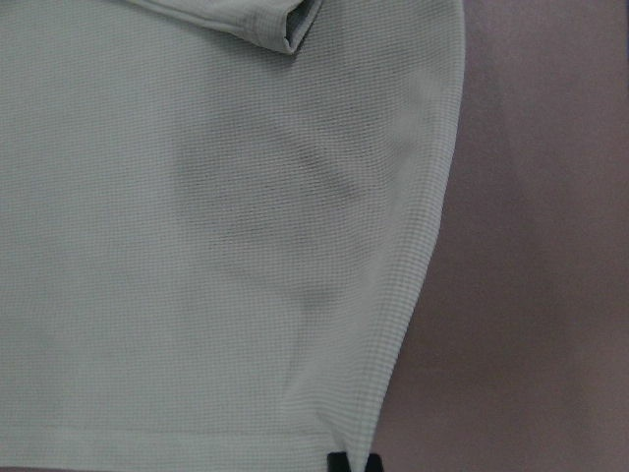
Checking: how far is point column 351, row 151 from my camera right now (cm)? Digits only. 22.7
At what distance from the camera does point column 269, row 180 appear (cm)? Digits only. 23.5
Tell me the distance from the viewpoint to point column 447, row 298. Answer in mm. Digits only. 218
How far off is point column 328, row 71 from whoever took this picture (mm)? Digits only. 234
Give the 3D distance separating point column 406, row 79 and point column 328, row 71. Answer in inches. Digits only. 1.6
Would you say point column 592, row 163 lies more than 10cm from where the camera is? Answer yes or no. Yes
